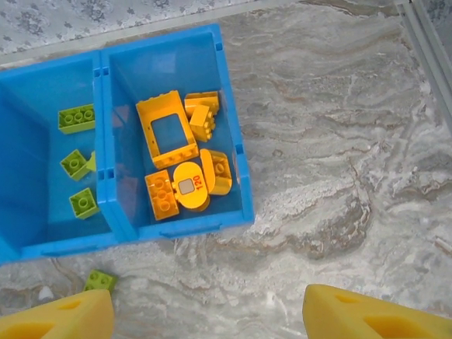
Operator: If someone said the camera shows the loose green brick at (x=100, y=281) on the gripper's left, would you agree or disagree?
Robot: Agree
Operator: If the gripper shifted slightly left, as seen from its camera, would its distance to the loose green brick at (x=100, y=281) become larger or smaller?
Robot: Smaller
